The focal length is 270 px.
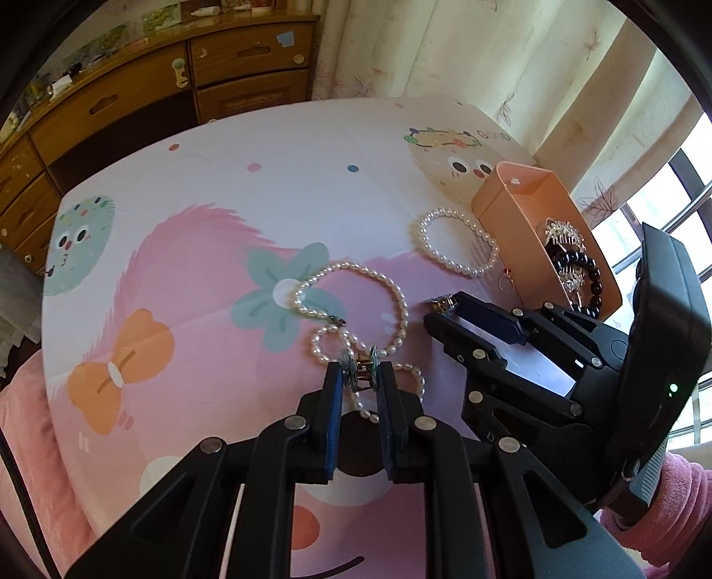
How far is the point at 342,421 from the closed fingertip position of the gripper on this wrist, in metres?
0.039

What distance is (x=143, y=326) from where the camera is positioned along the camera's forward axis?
14.5cm

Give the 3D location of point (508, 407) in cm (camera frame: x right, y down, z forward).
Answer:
(6.9, 4.7, 10.3)

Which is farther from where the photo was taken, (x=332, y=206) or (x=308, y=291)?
(x=332, y=206)

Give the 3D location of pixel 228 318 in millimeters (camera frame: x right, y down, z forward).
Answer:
(-80, 10, 160)

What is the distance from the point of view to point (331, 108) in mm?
274

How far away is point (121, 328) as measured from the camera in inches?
5.51

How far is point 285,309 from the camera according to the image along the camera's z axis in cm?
16.9

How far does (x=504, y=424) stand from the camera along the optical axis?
0.100 metres

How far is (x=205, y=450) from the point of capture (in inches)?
2.39

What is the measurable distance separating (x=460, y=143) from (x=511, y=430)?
0.336 meters

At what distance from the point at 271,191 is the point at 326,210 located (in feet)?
0.164

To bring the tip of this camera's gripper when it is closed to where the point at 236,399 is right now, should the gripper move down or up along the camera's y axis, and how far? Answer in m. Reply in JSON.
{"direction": "down", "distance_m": 0.022}

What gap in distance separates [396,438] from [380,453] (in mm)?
89

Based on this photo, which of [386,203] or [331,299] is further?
[386,203]

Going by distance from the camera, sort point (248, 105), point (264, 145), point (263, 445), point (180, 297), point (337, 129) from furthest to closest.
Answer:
point (248, 105)
point (337, 129)
point (264, 145)
point (180, 297)
point (263, 445)

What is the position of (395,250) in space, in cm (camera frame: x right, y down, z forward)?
(3.0, -3.8, 20.1)

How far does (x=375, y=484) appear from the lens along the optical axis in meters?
0.136

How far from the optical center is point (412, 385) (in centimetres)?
16.3

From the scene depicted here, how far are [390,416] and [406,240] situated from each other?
155 millimetres

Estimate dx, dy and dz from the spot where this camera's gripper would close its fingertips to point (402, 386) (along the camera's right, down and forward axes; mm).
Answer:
(29, 17, 31)

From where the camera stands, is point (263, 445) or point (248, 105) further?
point (248, 105)

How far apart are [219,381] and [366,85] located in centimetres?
61.2

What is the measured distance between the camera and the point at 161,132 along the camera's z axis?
0.503 m

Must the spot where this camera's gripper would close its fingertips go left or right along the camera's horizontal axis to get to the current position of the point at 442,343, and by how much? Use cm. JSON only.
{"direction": "right", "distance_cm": 5.6}

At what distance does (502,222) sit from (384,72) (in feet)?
1.381

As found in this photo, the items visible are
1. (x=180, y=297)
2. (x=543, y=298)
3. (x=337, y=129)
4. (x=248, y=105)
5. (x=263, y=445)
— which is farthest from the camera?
(x=248, y=105)
